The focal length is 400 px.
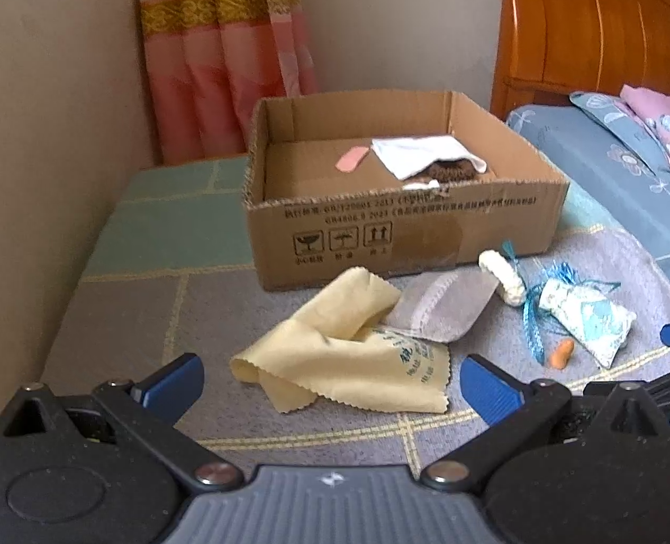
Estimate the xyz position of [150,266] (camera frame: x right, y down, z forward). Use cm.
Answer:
(-16.1, -0.4, 31.7)

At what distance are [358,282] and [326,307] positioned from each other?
0.033 metres

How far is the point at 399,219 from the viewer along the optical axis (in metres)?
0.266

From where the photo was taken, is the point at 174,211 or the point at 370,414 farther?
the point at 174,211

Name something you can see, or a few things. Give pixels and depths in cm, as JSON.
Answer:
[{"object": "pink strip", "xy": [351, 159], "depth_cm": 41.7}, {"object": "blue floral sachet", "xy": [588, 319], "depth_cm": 23.7}, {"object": "open cardboard box", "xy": [406, 232], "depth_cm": 27.4}, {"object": "wooden headboard", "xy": [601, 15], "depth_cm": 83.9}, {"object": "orange earplug", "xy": [562, 354], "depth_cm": 22.7}, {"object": "white cloth", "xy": [422, 153], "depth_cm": 39.6}]

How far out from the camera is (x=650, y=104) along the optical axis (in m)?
0.721

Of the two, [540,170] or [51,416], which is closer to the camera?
[51,416]

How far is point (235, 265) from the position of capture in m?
0.317

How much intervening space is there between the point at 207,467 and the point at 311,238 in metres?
0.209

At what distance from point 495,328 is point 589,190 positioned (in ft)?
2.267

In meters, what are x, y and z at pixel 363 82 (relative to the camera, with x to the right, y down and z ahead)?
(0.085, -0.556, 1.065)

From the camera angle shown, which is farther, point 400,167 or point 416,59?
point 416,59

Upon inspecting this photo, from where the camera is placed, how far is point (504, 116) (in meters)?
1.034

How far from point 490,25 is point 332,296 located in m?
1.176

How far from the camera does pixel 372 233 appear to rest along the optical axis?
0.269 m

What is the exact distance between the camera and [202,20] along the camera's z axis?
1.795ft

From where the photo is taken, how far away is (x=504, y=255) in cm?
30.8

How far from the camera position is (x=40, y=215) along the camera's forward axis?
0.273 m
